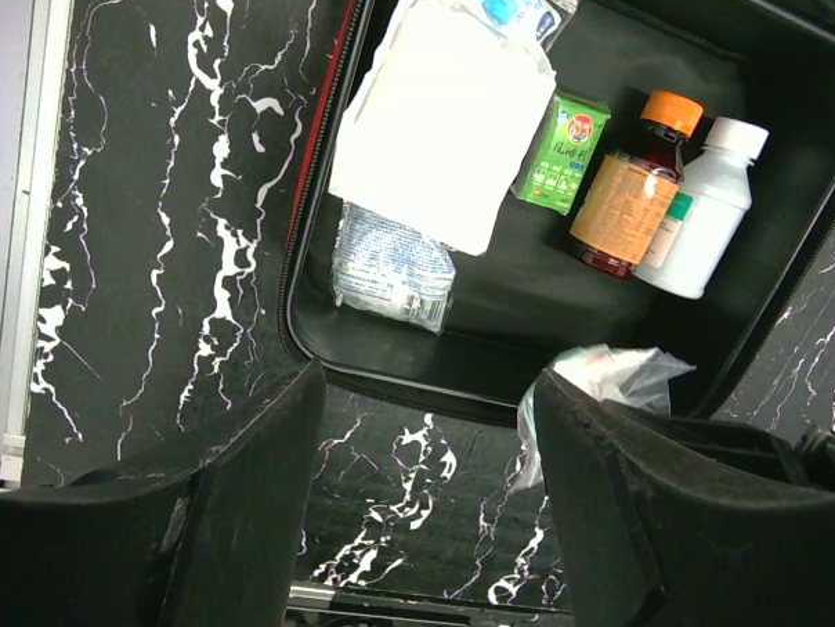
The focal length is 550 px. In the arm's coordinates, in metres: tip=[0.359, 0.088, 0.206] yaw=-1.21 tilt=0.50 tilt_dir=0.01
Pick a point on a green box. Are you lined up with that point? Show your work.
Green box: pixel (564, 151)
Going straight down, the gripper lands at: (377, 217)
Offset right in the image ≈ 0.101 m
Offset up in the image ≈ 0.033 m
Image right, in the arm's axes = (cos(yaw), sin(yaw)) = (cos(-1.21), sin(-1.21)) = (0.353, -0.936)
Image up, in the arm's axes = (-sin(yaw), cos(yaw)) = (0.936, 0.353)
Move = offset right * image right + offset up * image up = 0.101 * (0.353, -0.936) + 0.033 * (0.936, 0.353) = (0.067, -0.083) m
Goal = tip + move = (0.359, 0.088) + (0.067, -0.083) = (0.426, 0.005) m
Distance to move = sqrt(0.067^2 + (-0.083)^2) = 0.107 m
Lined up (within 0.02 m)? 0.107 >= 0.02, so no
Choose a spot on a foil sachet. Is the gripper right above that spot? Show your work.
Foil sachet: pixel (394, 262)
Going straight down, the gripper lands at: (377, 217)
Offset right in the image ≈ 0.008 m
Offset up in the image ≈ -0.027 m
Image right, in the arm's axes = (cos(yaw), sin(yaw)) = (cos(-1.21), sin(-1.21)) = (0.353, -0.936)
Image up, in the arm's axes = (-sin(yaw), cos(yaw)) = (0.936, 0.353)
Move = offset right * image right + offset up * image up = 0.008 * (0.353, -0.936) + (-0.027) * (0.936, 0.353) = (-0.022, -0.017) m
Goal = tip + move = (0.359, 0.088) + (-0.022, -0.017) = (0.337, 0.071) m
Distance to move = sqrt((-0.022)^2 + (-0.017)^2) = 0.028 m
Lined up (within 0.02 m)? 0.028 >= 0.02, so no
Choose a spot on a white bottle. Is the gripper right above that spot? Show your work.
White bottle: pixel (705, 206)
Going straight down, the gripper lands at: (377, 217)
Offset right in the image ≈ 0.180 m
Offset up in the image ≈ 0.005 m
Image right, in the arm's axes = (cos(yaw), sin(yaw)) = (cos(-1.21), sin(-1.21)) = (0.353, -0.936)
Image up, in the arm's axes = (-sin(yaw), cos(yaw)) = (0.936, 0.353)
Move = offset right * image right + offset up * image up = 0.180 * (0.353, -0.936) + 0.005 * (0.936, 0.353) = (0.068, -0.167) m
Goal = tip + move = (0.359, 0.088) + (0.068, -0.167) = (0.427, -0.079) m
Distance to move = sqrt(0.068^2 + (-0.167)^2) = 0.180 m
Lined up (within 0.02 m)? 0.180 >= 0.02, so no
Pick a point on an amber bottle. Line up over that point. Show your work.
Amber bottle: pixel (633, 195)
Going straight down, the gripper lands at: (377, 217)
Offset right in the image ≈ 0.134 m
Offset up in the image ≈ 0.012 m
Image right, in the arm's axes = (cos(yaw), sin(yaw)) = (cos(-1.21), sin(-1.21)) = (0.353, -0.936)
Image up, in the arm's axes = (-sin(yaw), cos(yaw)) = (0.936, 0.353)
Move = offset right * image right + offset up * image up = 0.134 * (0.353, -0.936) + 0.012 * (0.936, 0.353) = (0.059, -0.121) m
Goal = tip + move = (0.359, 0.088) + (0.059, -0.121) = (0.418, -0.033) m
Distance to move = sqrt(0.059^2 + (-0.121)^2) = 0.135 m
Lined up already (within 0.02 m)? 0.135 >= 0.02, so no
